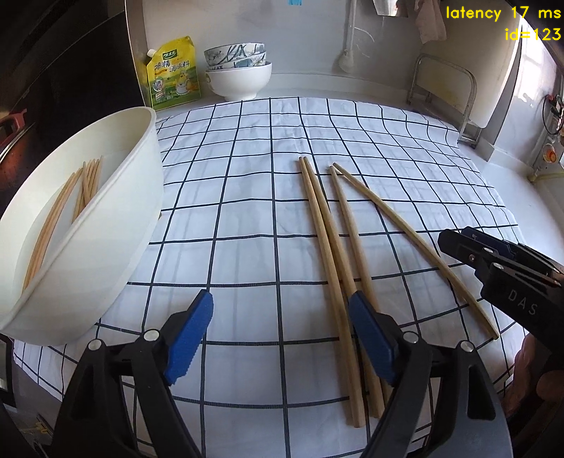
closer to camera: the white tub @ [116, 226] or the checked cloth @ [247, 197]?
white tub
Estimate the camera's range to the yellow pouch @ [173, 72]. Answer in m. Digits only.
0.346
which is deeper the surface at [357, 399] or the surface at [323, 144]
surface at [323, 144]
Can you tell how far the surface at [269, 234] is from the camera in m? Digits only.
0.165
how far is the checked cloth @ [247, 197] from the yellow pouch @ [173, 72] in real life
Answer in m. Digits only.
0.440
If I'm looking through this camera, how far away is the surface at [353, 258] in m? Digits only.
0.154
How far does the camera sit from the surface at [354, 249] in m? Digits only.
0.156
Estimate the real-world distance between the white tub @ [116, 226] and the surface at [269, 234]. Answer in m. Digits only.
0.109
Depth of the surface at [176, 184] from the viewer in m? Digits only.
0.206
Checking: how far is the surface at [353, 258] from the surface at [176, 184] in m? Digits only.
0.187
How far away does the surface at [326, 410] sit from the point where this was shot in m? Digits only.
0.090
